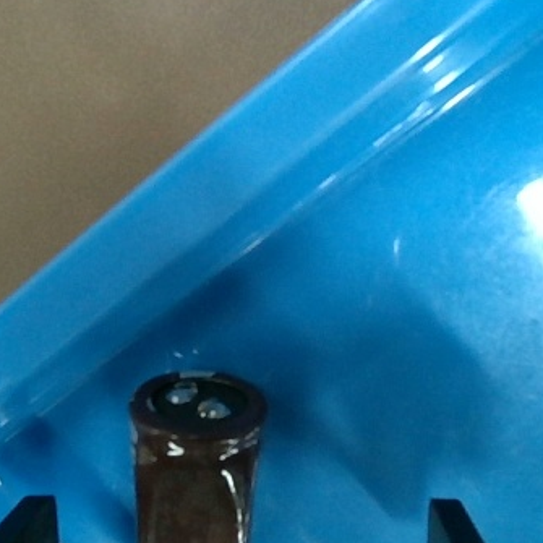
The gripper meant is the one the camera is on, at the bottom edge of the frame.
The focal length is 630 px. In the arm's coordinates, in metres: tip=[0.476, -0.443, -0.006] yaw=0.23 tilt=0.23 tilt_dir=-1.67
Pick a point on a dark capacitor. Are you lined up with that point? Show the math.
Dark capacitor: at (193, 514)
Where the gripper would land: (242, 533)
Error right in the picture ≈ -0.006 m
Error up in the picture ≈ 0.027 m
Picture right, in the arm's axes = (cos(yaw), sin(yaw)) = (cos(0.23), sin(0.23)) = (0.974, 0.228)
Picture up, in the arm's axes = (-sin(yaw), cos(yaw)) = (-0.228, 0.974)
Move = error right * picture right + error up * picture up = -0.006 * (0.974, 0.228) + 0.027 * (-0.228, 0.974) = (-0.012, 0.025) m
New position = tip + move = (0.476, -0.443) + (-0.012, 0.025) = (0.464, -0.418) m
Distance to move = sqrt((-0.012)^2 + 0.025^2) = 0.028 m
Lined up (within 0.02 m)? 0.028 >= 0.02, so no
